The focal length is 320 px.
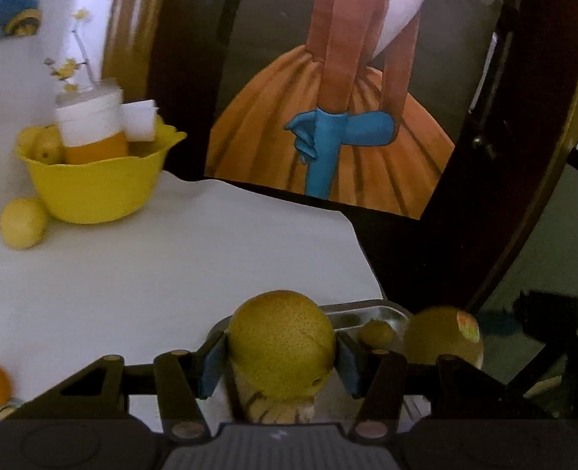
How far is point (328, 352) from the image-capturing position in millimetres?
137

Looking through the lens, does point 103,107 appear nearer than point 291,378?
No

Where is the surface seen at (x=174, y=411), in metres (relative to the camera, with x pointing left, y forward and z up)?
(0.027, 0.063, -0.042)

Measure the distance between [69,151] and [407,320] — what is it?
0.407m

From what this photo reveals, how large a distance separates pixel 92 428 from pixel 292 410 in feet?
0.482

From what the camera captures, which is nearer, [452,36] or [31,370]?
[31,370]

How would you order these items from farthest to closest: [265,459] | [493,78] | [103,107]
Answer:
[493,78], [103,107], [265,459]

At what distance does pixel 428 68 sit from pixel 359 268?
54.3cm

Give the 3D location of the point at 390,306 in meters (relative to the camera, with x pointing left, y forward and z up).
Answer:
(-0.103, 0.300, -0.071)

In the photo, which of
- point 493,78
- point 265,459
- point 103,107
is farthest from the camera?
point 493,78

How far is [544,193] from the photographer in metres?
0.551

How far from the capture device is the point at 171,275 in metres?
0.296

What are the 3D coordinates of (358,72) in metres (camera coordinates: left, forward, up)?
(-0.152, 0.609, 0.357)

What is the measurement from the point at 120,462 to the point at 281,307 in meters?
0.109

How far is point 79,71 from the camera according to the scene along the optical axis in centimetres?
28.9

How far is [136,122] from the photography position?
345mm

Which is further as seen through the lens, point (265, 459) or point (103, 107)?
point (103, 107)

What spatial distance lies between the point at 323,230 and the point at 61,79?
41.9 centimetres

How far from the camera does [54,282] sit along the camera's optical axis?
0.781ft

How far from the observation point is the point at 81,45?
1.020ft

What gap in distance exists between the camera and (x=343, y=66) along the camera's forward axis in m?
0.600

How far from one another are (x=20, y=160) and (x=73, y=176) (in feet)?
0.474

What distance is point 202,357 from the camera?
0.110 metres
